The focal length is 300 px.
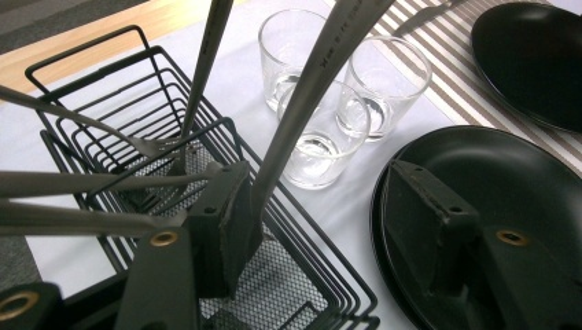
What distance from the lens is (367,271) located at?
265mm

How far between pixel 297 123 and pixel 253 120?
0.644 ft

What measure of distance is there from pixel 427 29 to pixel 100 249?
18.14 inches

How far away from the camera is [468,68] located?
38.0 cm

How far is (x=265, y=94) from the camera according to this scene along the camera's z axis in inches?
12.52

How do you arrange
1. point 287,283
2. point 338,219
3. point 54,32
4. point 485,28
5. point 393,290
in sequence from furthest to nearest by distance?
point 54,32 > point 485,28 > point 338,219 > point 287,283 > point 393,290

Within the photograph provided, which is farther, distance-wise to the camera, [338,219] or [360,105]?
[338,219]

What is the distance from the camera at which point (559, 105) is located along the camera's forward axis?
1.159ft

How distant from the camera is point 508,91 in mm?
355

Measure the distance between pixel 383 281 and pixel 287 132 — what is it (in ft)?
0.63

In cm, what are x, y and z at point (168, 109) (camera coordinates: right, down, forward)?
(-13.3, -6.0, 32.0)

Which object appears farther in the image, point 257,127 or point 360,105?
point 257,127

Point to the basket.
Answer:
[103,103]

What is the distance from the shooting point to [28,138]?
29.4cm

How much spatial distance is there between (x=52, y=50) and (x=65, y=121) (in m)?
0.13

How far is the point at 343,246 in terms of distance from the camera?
0.27 m

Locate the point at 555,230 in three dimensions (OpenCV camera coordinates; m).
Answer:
(0.245, 0.060, 0.274)

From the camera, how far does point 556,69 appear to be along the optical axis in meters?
0.38

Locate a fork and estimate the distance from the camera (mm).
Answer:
(137, 145), 234 mm
